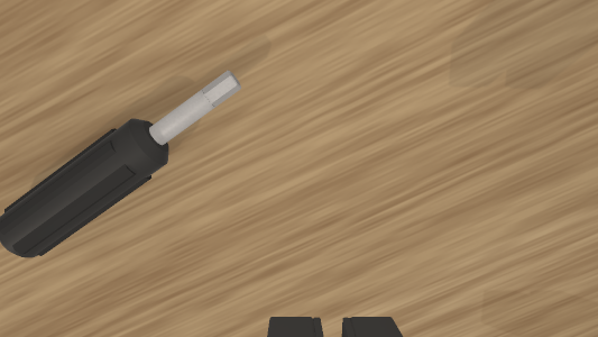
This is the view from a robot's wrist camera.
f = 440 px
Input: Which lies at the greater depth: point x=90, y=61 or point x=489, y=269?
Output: point x=489, y=269
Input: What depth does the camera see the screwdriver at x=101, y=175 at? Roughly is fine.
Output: 13 centimeters
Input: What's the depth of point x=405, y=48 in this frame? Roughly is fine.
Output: 14 centimeters
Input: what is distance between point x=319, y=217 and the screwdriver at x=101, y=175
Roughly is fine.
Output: 7 centimeters
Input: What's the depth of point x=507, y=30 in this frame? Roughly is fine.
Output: 14 centimeters
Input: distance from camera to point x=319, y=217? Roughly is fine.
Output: 16 centimeters
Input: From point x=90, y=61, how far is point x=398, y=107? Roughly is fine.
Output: 10 centimeters
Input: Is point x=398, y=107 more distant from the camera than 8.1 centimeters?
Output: yep
